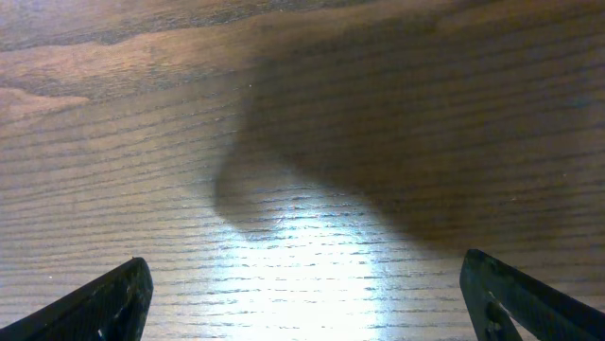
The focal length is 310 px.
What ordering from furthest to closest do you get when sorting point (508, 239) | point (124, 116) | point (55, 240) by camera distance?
point (55, 240) → point (124, 116) → point (508, 239)

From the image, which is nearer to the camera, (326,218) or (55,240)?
(326,218)

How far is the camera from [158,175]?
12.4cm

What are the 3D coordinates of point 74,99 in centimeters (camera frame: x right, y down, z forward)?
(-9.4, -2.9, 12.6)

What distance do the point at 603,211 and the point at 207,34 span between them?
14.1 cm

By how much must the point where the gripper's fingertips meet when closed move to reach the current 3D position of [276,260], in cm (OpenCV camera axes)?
(-0.9, 0.1, 2.5)

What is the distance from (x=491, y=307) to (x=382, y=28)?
87 millimetres

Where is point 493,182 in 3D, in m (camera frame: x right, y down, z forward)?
(0.063, 0.004, 0.098)

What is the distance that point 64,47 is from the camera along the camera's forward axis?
0.122 m

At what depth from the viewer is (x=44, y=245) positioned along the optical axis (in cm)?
14.5

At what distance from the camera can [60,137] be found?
13.1 cm

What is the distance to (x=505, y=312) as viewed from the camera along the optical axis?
7.8 cm

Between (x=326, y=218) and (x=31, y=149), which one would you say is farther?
(x=31, y=149)

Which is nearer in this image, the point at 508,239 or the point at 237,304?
the point at 508,239

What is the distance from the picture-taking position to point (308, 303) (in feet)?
0.396

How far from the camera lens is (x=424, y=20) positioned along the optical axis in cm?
9.4

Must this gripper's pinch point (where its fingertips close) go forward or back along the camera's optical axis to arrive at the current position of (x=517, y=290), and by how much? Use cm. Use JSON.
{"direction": "back", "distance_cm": 2.4}

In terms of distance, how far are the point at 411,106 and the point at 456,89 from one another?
1.4 centimetres

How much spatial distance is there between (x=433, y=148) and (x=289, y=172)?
0.050 m

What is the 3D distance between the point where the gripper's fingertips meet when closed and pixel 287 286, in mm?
29

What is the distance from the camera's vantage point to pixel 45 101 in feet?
0.423

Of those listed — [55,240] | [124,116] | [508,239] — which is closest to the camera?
[508,239]

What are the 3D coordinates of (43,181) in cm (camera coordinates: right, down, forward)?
(-11.6, 0.6, 13.7)

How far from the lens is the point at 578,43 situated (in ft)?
0.285

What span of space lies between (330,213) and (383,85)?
4.8cm

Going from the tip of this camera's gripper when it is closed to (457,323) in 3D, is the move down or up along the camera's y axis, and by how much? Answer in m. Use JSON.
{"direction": "down", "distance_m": 0.020}

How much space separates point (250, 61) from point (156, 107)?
4.2 centimetres
